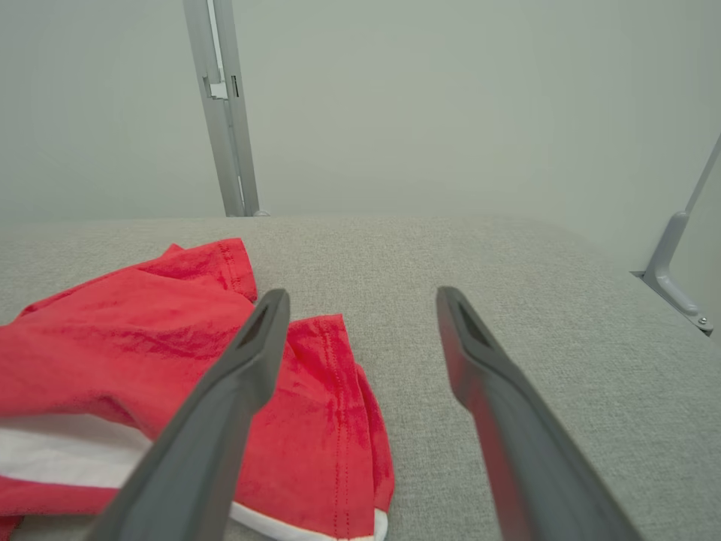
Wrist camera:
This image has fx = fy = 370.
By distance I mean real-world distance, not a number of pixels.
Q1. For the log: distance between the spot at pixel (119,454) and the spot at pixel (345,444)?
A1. About 11.3 centimeters

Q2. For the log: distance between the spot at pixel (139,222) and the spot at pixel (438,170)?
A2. About 52.2 centimeters

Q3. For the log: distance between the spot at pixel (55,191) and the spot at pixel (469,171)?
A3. About 78.2 centimeters

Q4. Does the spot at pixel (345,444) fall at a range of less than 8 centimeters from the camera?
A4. No

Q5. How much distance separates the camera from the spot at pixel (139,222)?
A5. About 42.4 centimeters

